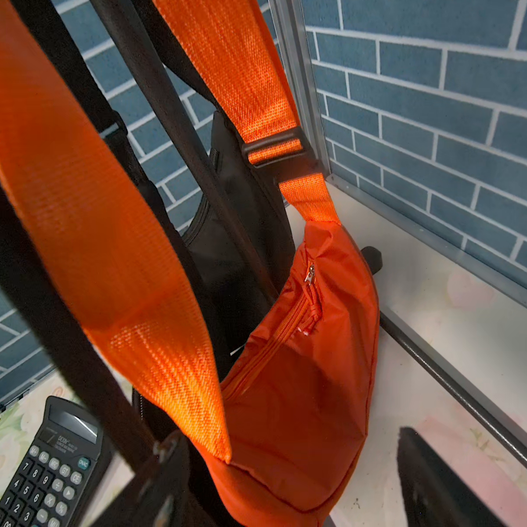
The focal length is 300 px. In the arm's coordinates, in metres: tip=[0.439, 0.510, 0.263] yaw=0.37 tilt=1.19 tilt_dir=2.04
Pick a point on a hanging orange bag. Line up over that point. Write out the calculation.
Hanging orange bag: at (305, 365)
Going straight down, the gripper lands at: (339, 501)
Error right in the image ≈ -0.023 m
Error up in the image ≈ 0.104 m
Image right, in the arm's axes = (cos(yaw), sin(yaw)) = (cos(0.37), sin(0.37)) = (0.932, 0.362)
Image up, in the arm's axes = (-sin(yaw), cos(yaw)) = (-0.362, 0.932)
Move = error right * image right + error up * image up = -0.023 * (0.932, 0.362) + 0.104 * (-0.362, 0.932) = (-0.059, 0.089) m
New position = tip + move = (0.439, 0.510) + (-0.059, 0.089) = (0.380, 0.599) m
Distance to move = sqrt((-0.059)^2 + 0.089^2) = 0.107 m
Already lined up (within 0.02 m)? 0.107 >= 0.02, so no
